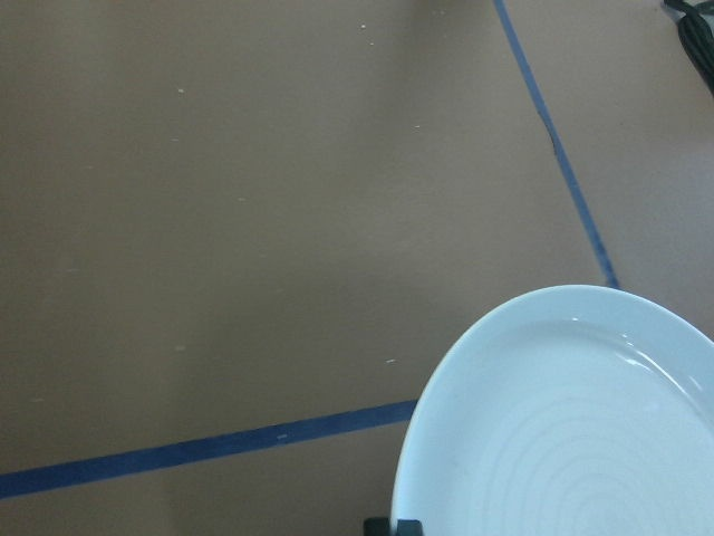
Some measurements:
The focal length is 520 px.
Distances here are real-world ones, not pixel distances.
<question>The point at (69, 30) from the point at (396, 95), distance?</question>
<answer>215 mm.</answer>
<question>How far does the camera sit from the point at (590, 466)?</question>
<answer>208 mm.</answer>
<question>The point at (421, 137) from the point at (529, 373), distance?</question>
<answer>203 mm.</answer>
<question>Need depth of the point at (421, 137) from the camera.</question>
<answer>361 mm.</answer>
<question>What's the z-distance of the point at (529, 373) from the camera?</question>
<answer>210 mm.</answer>
